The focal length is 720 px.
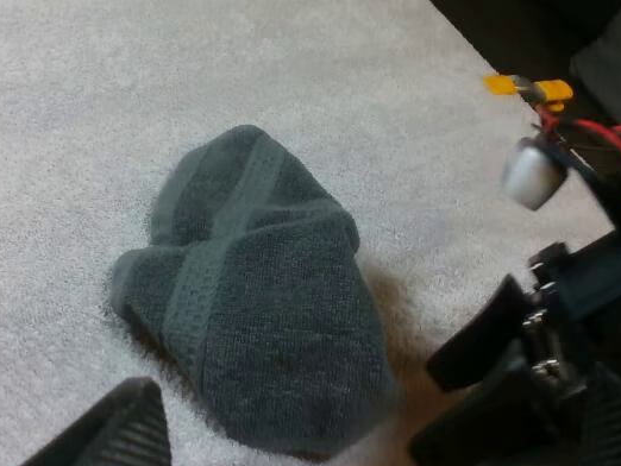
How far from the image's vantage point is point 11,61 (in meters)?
0.549

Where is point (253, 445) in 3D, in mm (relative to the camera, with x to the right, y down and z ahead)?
(-31, 118, 405)

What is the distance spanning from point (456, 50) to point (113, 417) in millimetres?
765

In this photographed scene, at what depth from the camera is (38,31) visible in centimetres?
58.0

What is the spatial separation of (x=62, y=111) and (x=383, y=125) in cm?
27.2

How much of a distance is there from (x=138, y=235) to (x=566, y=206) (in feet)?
1.311

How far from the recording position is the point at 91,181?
19.64 inches

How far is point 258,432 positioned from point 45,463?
0.326 metres

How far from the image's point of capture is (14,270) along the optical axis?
0.435 meters

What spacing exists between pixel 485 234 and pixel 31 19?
40.3 centimetres

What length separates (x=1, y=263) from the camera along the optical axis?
43.5cm

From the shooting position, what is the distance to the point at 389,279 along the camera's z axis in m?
0.529

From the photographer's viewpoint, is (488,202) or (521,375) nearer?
(521,375)

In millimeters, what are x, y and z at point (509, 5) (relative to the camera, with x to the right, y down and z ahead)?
(374, -428, 1355)

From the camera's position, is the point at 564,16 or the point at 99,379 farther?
the point at 564,16

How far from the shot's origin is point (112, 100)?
0.557 m

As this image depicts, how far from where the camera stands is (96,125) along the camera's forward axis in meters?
0.534

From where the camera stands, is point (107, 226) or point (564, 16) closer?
point (107, 226)

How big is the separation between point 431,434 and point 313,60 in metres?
0.434

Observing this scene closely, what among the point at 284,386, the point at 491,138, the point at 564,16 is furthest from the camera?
the point at 564,16

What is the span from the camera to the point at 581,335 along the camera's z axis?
0.307 metres

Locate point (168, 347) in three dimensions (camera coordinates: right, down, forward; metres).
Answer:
(-0.077, 0.063, 0.401)

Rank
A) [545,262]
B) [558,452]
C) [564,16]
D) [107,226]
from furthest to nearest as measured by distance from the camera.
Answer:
[564,16] > [107,226] > [545,262] > [558,452]
